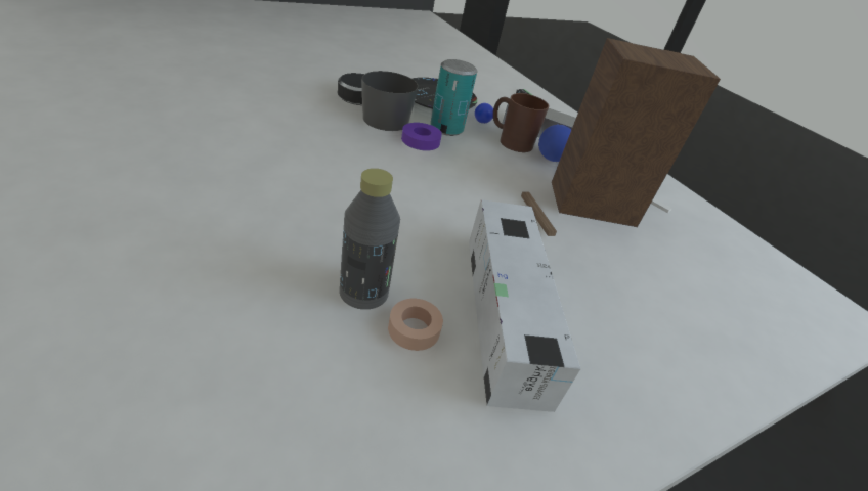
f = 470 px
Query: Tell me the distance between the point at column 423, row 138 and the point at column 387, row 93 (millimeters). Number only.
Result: 97
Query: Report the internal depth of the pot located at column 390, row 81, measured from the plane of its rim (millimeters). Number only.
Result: 70
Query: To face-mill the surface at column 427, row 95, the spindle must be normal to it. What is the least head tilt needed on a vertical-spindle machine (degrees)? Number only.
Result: 0
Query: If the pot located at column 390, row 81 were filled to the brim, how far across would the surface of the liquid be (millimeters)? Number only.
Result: 98
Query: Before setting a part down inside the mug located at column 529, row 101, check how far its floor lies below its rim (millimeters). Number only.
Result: 80
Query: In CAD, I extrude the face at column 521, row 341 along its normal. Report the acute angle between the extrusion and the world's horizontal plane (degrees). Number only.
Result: 90
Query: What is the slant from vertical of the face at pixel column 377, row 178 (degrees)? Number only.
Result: 90
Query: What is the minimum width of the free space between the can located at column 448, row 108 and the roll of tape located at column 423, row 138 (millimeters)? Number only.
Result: 16
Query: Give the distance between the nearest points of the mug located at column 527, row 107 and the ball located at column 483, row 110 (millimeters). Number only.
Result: 19
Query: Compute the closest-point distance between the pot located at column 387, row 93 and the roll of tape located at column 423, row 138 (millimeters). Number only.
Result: 11
